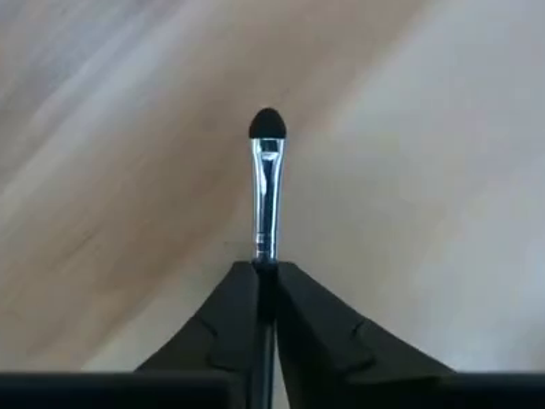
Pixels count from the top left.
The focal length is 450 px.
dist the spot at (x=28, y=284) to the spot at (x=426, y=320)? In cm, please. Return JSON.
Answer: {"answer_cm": 10.3}
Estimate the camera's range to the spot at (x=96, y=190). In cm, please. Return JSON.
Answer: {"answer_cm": 10.1}
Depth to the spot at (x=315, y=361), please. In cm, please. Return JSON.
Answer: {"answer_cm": 7.2}
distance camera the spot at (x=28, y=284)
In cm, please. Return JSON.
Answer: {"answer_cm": 10.0}
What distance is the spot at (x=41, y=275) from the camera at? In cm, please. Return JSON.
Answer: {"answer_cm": 10.1}
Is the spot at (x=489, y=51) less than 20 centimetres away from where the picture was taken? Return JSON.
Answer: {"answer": true}
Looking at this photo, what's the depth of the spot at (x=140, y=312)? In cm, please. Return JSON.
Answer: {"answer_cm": 10.7}
